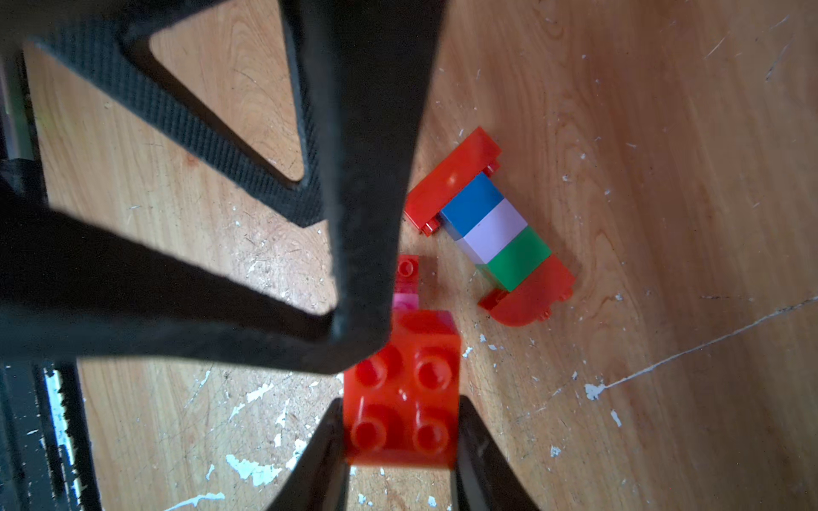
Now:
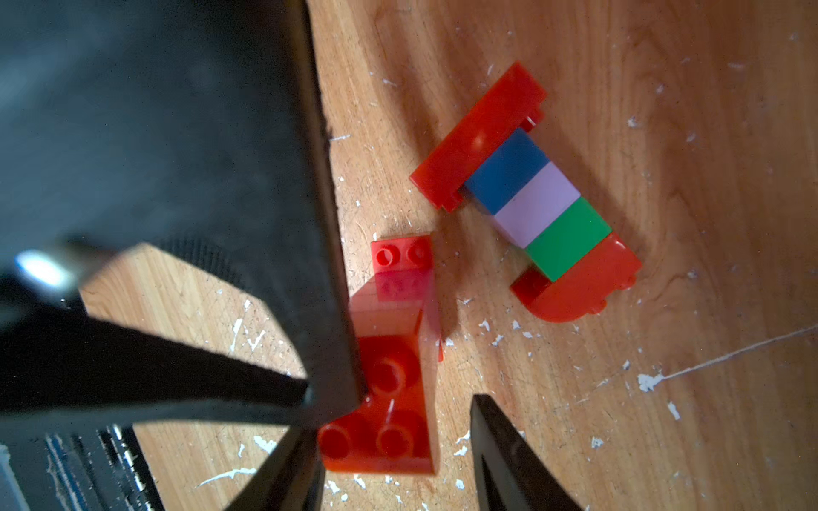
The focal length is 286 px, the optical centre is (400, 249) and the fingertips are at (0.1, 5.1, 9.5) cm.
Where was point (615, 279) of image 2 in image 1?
[556, 290]
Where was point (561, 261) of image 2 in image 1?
[515, 274]
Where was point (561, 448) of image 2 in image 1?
[524, 458]
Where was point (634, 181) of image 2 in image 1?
[569, 221]
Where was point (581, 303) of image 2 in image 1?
[532, 311]
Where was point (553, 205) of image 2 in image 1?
[508, 230]
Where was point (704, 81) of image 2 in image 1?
[612, 153]
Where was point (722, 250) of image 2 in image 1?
[638, 278]
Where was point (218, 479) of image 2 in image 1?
[180, 507]
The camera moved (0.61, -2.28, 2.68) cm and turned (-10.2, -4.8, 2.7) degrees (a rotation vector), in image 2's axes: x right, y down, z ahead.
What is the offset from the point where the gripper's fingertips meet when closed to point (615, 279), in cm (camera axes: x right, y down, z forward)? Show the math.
Match in image 1: (556, 290)
Lens distortion: small
Without the rotation = (556, 290) rotated by (10.2, 4.8, -2.7) degrees = (588, 231)
Disparity in y = 231 − 279 = -48 px
Pixels from centre = 231 − 249 = -18 px
Depth = (focal length × move down − pixels from centre × move ahead) / disparity = (286 × (-2.28) − (-18) × 2.68) / (-48) = (-652.08 − (-48.24)) / (-48) = -603.84 / (-48) = 12.6 cm
Right of the camera = (x − centre x) × depth / focal length = (615 − 400) × 12.6 / 286 = 9.5 cm
Down from the camera = (y − centre y) × depth / focal length = (279 − 249) × 12.6 / 286 = 1.3 cm
From the fingertips = (right, down, depth) − fingertips = (9.5, 1.3, 12.6) − (0.1, 5.1, 9.5) = (9.4, -3.8, 3.1) cm
Between the fingers? no
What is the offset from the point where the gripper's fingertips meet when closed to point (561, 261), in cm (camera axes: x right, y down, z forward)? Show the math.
Match in image 1: (515, 274)
Lens distortion: small
Without the rotation = (515, 274) rotated by (10.2, 4.8, -2.7) degrees = (544, 217)
Disparity in y = 217 − 261 = -44 px
Pixels from centre = 217 − 249 = -32 px
Depth = (focal length × move down − pixels from centre × move ahead) / disparity = (286 × (-2.28) − (-32) × 2.68) / (-44) = (-652.08 − (-85.76)) / (-44) = -566.32 / (-44) = 12.9 cm
Right of the camera = (x − centre x) × depth / focal length = (561 − 400) × 12.9 / 286 = 7.3 cm
Down from the camera = (y − centre y) × depth / focal length = (261 − 249) × 12.9 / 286 = 0.5 cm
From the fingertips = (right, down, depth) − fingertips = (7.3, 0.5, 12.9) − (0.1, 5.1, 9.5) = (7.2, -4.6, 3.4) cm
Between the fingers? no
